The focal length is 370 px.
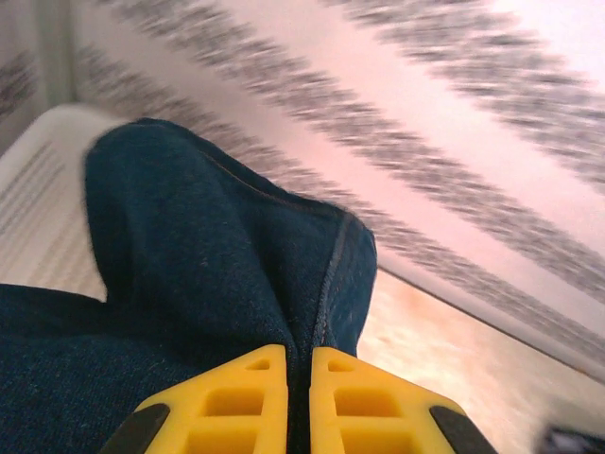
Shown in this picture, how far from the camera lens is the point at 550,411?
2.192 feet

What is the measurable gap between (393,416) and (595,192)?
471mm

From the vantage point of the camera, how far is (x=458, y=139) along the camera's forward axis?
1.317 ft

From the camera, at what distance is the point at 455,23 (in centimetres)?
30.9

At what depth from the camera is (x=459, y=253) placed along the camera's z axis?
563 millimetres

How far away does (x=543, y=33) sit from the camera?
298 mm

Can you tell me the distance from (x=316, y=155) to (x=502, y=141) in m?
0.21

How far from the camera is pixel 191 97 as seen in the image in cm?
45.2

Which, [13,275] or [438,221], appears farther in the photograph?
[438,221]

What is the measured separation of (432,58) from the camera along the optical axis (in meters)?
0.34

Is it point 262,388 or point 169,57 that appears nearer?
point 262,388

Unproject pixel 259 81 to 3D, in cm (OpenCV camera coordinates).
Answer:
(-4.0, -16.3, 40.9)

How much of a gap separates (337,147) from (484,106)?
165mm

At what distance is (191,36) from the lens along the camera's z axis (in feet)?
1.26

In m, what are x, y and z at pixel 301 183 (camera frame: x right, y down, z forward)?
(0.007, -0.066, 0.529)

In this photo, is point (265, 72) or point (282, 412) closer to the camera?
point (282, 412)

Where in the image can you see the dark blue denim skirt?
(209, 256)

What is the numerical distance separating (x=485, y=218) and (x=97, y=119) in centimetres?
48.6
